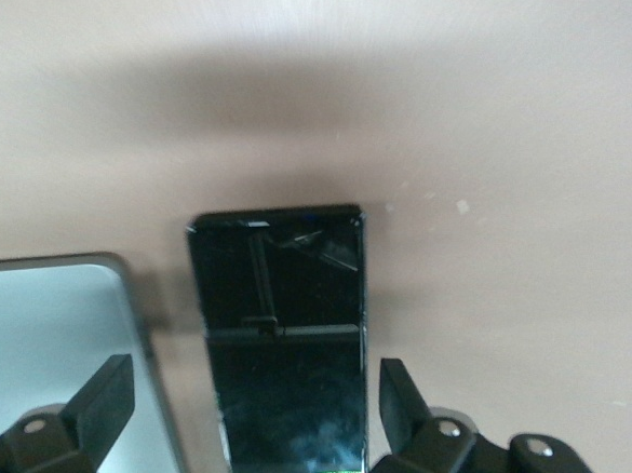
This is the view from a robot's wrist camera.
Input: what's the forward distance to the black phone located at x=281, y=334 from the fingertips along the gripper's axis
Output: 1.7 centimeters
